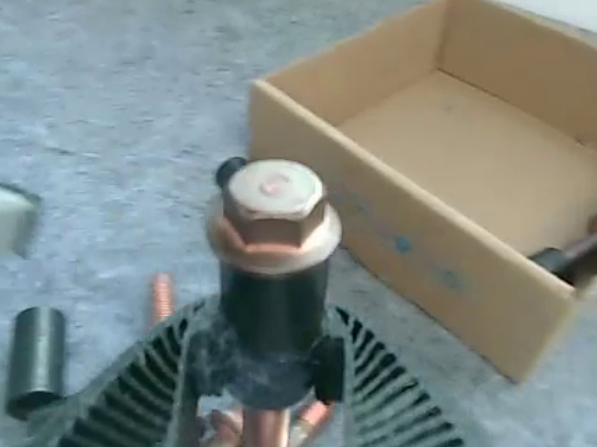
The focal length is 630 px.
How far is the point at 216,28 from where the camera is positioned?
398mm

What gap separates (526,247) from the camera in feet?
0.879

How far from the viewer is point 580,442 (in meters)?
0.208

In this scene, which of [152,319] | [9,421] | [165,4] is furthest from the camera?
[165,4]

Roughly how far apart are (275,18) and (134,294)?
0.237 metres

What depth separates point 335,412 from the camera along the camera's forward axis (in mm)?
213

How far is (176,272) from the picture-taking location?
253 mm

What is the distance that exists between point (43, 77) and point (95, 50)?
3.8 centimetres

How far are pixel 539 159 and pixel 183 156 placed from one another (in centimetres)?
17.6

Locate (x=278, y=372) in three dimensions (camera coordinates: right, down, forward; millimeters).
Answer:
(-4, 26, 112)

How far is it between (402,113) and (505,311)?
15.6cm

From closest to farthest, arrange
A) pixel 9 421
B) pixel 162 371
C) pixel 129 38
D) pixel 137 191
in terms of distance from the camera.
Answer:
pixel 162 371
pixel 9 421
pixel 137 191
pixel 129 38

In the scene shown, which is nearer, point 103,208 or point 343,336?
point 343,336

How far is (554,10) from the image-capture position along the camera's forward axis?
1.394 feet

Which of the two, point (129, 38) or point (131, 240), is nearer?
point (131, 240)

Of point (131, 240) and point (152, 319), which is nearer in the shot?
point (152, 319)

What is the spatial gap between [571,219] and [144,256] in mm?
187

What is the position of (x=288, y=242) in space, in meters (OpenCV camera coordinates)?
(-0.002, 0.003, 0.092)

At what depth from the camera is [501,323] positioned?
8.35 inches

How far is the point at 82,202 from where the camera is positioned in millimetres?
279

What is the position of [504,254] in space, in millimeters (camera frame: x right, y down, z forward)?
(65, 10, 197)

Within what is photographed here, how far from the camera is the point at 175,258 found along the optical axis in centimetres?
25.8

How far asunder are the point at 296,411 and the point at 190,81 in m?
0.211
